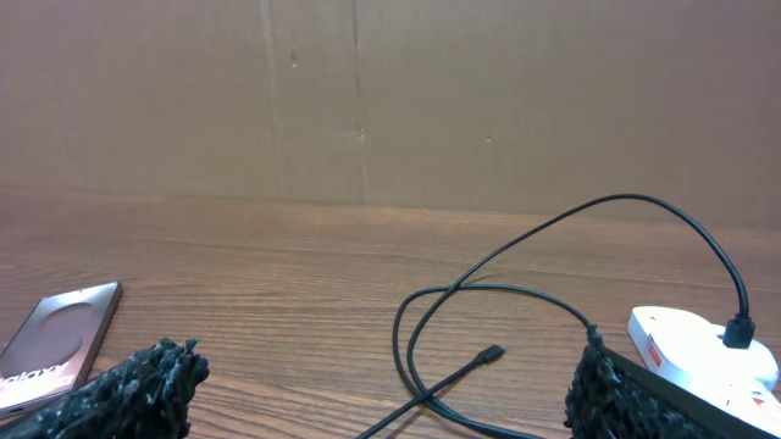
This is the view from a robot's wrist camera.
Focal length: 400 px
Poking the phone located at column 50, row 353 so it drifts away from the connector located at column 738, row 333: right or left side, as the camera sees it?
right

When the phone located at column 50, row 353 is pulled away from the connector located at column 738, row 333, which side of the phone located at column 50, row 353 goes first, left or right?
left

